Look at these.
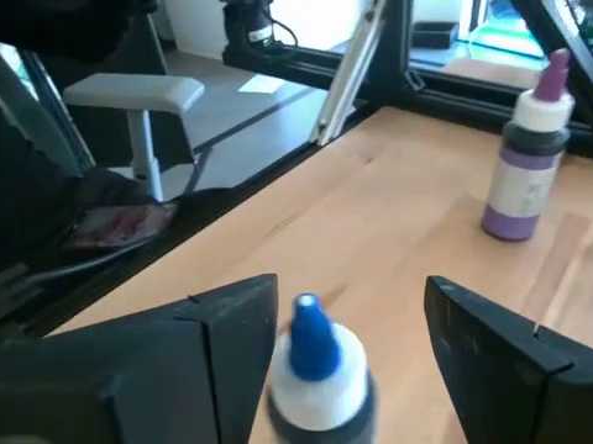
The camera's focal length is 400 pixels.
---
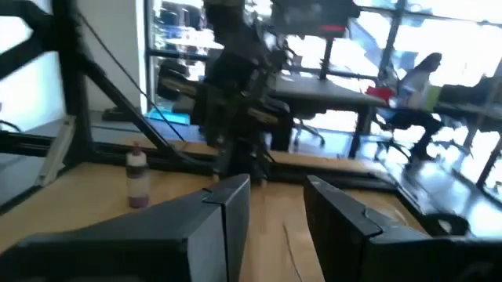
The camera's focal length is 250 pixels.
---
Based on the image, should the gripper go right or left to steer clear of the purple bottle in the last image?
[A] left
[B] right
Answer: B
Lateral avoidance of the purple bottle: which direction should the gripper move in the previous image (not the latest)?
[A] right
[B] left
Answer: B
